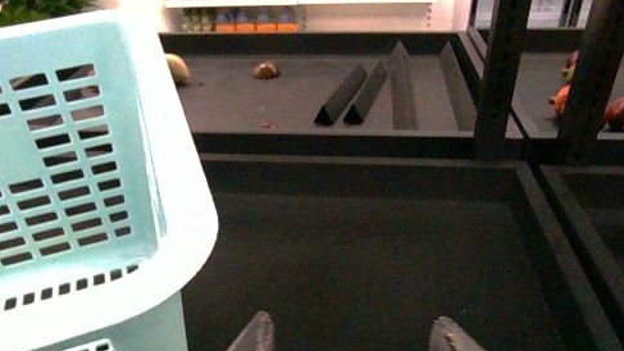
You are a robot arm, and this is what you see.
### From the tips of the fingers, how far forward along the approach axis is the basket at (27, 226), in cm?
26.7 cm.

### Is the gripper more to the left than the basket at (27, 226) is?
No.

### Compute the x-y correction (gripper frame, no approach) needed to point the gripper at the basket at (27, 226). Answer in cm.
Left: 23.1 cm / down: 13.6 cm.

